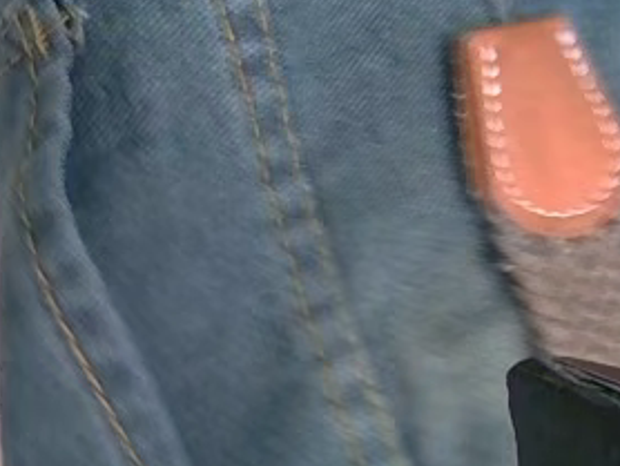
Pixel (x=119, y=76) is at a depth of 15.7cm.
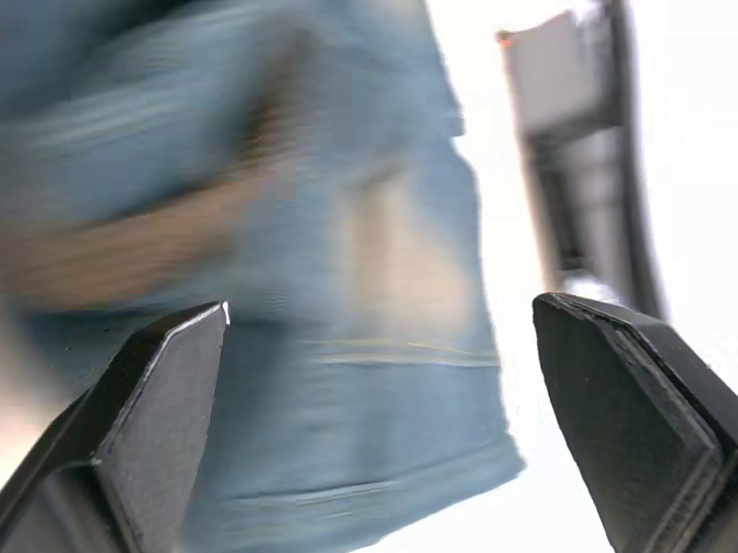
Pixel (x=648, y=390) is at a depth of 6.4cm.
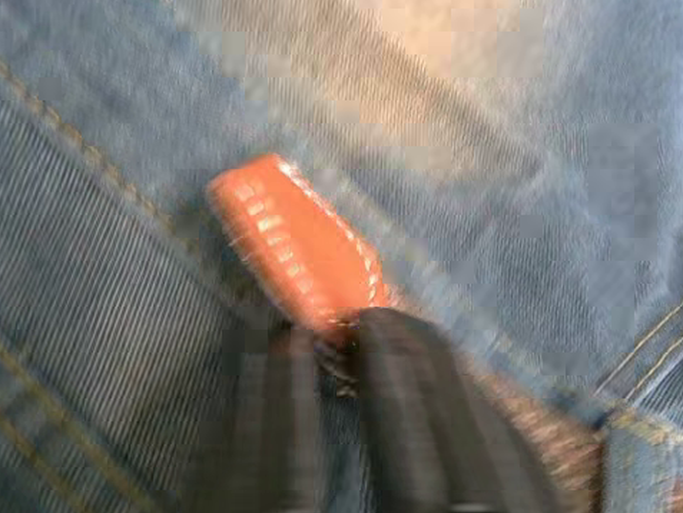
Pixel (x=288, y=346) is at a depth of 7.9cm.
